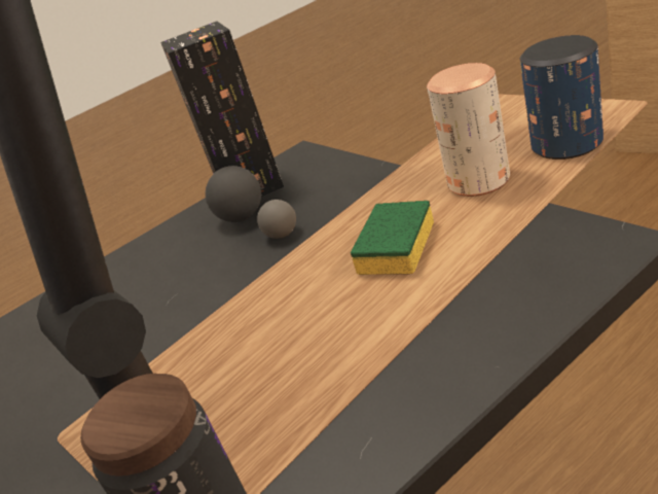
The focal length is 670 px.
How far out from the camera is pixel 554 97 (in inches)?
26.82

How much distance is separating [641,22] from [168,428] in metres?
2.14

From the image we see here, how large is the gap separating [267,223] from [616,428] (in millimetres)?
1036

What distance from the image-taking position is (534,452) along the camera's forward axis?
1.42 metres

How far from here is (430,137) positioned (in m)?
2.83

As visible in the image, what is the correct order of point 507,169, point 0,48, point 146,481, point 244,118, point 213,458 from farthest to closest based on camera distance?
1. point 244,118
2. point 507,169
3. point 0,48
4. point 213,458
5. point 146,481

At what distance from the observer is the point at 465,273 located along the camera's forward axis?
0.60 m

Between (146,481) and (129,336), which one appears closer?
(146,481)

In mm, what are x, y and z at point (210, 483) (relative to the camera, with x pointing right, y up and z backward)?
(-60, -118, -335)

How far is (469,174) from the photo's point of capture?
68.9 centimetres

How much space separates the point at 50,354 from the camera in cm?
67.3

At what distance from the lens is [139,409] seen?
0.33 m

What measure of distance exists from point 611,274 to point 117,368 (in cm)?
38.9

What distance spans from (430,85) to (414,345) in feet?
0.89

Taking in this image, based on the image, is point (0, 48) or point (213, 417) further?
point (213, 417)

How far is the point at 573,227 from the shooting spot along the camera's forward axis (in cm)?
61.6

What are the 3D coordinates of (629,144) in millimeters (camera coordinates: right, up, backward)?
(1003, 342, -2284)
